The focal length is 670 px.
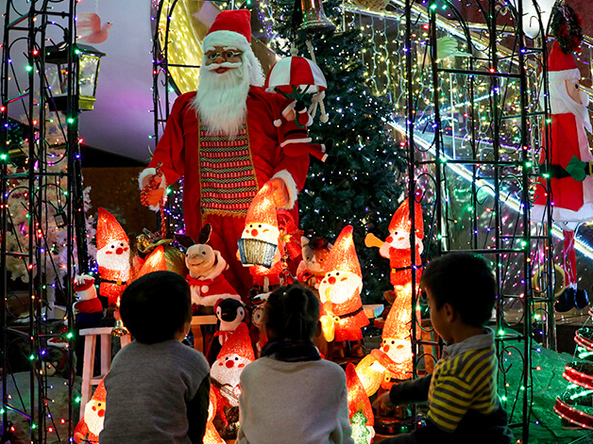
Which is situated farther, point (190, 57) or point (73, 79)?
point (190, 57)

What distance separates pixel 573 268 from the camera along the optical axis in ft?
18.4

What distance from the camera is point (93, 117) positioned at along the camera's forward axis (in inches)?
355

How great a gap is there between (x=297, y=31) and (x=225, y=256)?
141cm

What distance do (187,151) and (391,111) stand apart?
342 centimetres

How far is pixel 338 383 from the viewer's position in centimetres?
220

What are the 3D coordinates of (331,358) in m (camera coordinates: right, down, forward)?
(0.19, 0.74, 3.62)

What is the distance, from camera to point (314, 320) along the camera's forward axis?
2.28m

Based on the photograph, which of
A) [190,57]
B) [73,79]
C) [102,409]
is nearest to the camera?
[102,409]

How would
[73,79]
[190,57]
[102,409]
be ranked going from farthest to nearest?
[190,57] > [73,79] > [102,409]

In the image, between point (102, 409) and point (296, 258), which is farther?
point (296, 258)

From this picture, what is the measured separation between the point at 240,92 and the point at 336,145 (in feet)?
8.33

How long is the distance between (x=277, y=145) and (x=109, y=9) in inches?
157

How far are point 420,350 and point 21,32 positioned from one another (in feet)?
19.1

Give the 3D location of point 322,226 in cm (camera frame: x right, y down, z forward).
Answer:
(26, 5, 666)

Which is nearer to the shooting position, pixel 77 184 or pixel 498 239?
pixel 498 239

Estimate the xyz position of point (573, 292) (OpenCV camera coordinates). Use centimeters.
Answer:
(227, 58, 551)

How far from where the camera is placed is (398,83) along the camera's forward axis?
8929mm

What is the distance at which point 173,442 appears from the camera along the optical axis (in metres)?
2.04

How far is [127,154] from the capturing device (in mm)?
10567

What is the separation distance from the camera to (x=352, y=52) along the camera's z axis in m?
6.81

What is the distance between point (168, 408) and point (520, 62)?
2616mm

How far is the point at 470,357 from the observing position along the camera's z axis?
193 centimetres
